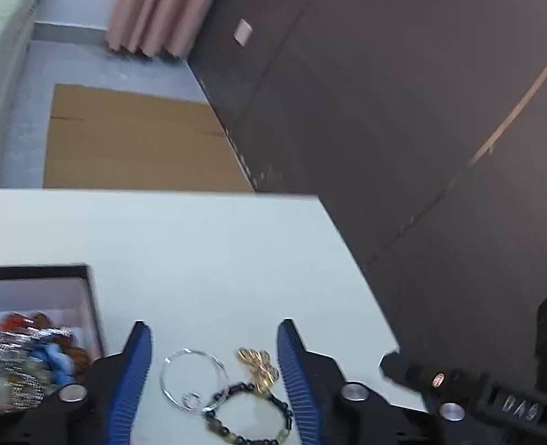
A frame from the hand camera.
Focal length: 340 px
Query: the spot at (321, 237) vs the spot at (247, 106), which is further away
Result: the spot at (247, 106)
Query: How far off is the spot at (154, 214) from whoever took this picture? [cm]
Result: roughly 30.7 cm
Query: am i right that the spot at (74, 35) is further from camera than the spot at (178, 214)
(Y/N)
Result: Y
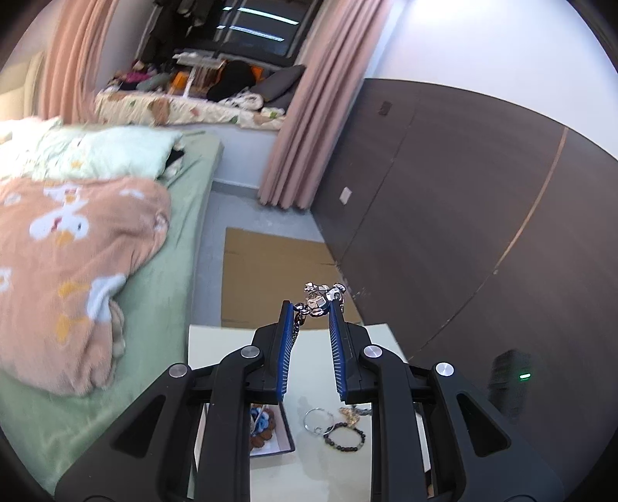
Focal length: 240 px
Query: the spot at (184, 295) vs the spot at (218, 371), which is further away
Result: the spot at (184, 295)
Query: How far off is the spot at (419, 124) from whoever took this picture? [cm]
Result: roughly 94.9 cm
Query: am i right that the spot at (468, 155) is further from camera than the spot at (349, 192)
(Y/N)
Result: N
